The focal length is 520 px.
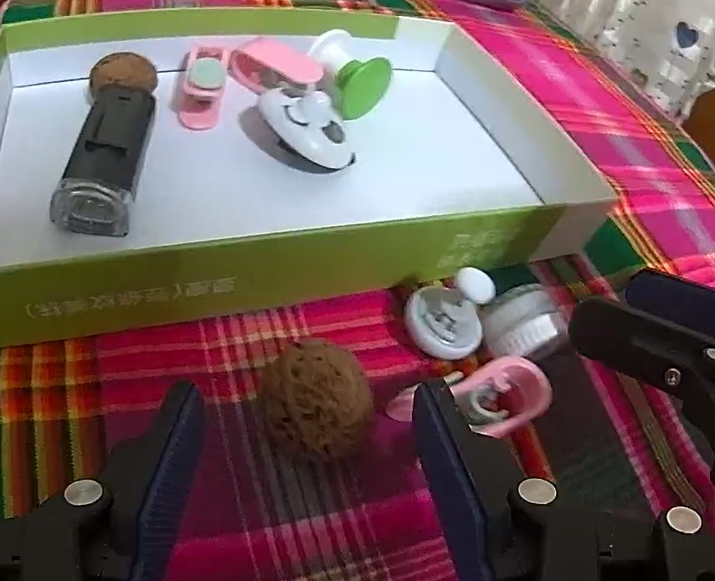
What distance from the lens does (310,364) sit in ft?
0.41

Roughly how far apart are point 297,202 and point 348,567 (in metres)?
0.13

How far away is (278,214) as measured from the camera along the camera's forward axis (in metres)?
0.19

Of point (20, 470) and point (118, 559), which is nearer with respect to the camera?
point (118, 559)

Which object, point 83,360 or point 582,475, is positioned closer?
point 83,360

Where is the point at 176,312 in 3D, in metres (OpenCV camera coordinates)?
(-0.052, 0.007, 0.142)

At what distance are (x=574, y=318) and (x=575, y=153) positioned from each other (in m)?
0.10

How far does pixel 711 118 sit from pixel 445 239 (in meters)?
1.03

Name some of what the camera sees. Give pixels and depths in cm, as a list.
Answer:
- dark bottle (103,156): 15.1 cm
- brown ball (318,399): 12.1 cm

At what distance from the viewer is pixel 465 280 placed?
149mm

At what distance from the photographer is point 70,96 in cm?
19.5

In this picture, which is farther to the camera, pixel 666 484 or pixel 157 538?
pixel 666 484

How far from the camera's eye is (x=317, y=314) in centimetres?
16.5

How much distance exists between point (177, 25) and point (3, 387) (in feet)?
0.57

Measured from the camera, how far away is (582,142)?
0.970 feet

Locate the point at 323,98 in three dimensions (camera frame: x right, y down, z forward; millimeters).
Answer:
(-13, -75, 193)

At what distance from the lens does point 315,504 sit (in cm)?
12.8

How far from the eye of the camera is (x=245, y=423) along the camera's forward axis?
0.14 meters
